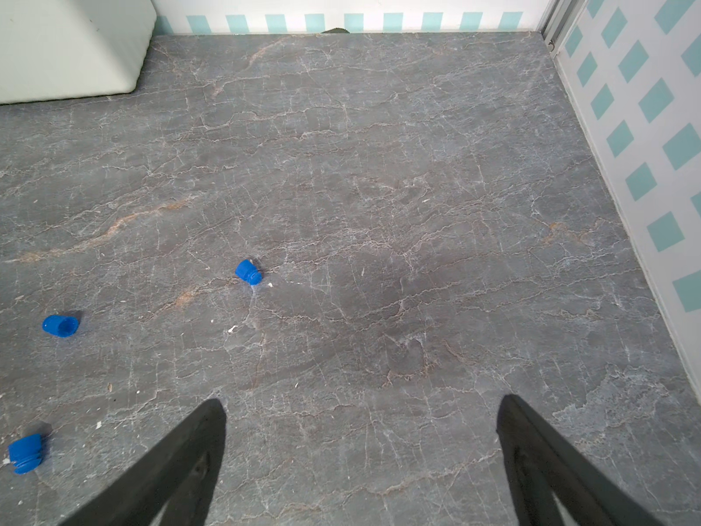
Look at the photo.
Question: What is the distance between the camera and the surface at x=689, y=403 in centimetres? Format: JSON
Answer: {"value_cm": 22.7}

Question: What's the distance to the surface at x=636, y=377 from the camera position in centimetres? Format: JSON
Answer: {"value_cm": 23.5}

Question: Distance of the surface at x=652, y=419 from the lens in centimetres? Format: JSON
Answer: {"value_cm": 22.4}

Question: What depth does the camera see the surface at x=304, y=107 at in centimetres? Format: JSON
Answer: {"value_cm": 36.7}

Question: Which is closer to where the photo was taken from, the surface at x=469, y=495 or the surface at x=565, y=206? Format: JSON
Answer: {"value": "surface at x=469, y=495"}

Question: What's the depth of the surface at x=425, y=46 in this frame in centimetres? Format: JSON
Answer: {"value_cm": 41.2}

